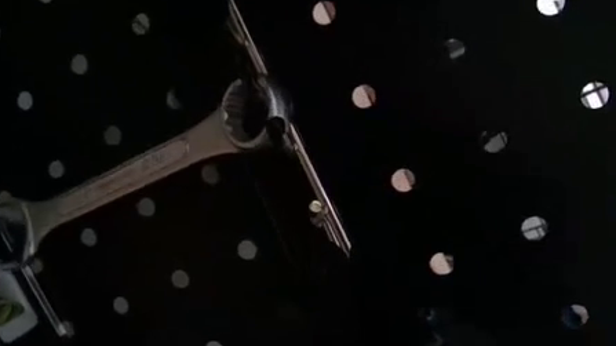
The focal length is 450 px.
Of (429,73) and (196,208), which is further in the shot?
(196,208)

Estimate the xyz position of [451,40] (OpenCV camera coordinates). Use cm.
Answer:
(4.7, -4.4, 15.1)

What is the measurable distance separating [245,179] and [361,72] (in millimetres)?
58

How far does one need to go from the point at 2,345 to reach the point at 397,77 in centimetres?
19.9

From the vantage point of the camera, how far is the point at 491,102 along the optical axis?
15.0 cm

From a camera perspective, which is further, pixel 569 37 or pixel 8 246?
pixel 8 246

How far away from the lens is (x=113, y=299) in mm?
189

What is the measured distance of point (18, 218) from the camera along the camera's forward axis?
7.52 inches

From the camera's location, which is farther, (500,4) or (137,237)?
(137,237)

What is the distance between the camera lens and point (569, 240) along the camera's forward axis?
0.484 ft

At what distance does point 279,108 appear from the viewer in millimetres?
161

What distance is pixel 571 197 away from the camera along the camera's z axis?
0.480 ft

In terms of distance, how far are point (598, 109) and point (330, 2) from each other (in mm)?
94

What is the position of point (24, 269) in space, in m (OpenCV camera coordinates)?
(-0.125, 0.042, 0.194)

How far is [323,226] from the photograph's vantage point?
166 mm

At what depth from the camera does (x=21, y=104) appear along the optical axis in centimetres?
19.0

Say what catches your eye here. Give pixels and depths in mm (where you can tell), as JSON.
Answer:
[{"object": "silver wrench", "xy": [127, 168], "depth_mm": 182}, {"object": "thin wire rail", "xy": [306, 163]}]

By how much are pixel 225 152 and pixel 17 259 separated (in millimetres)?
109
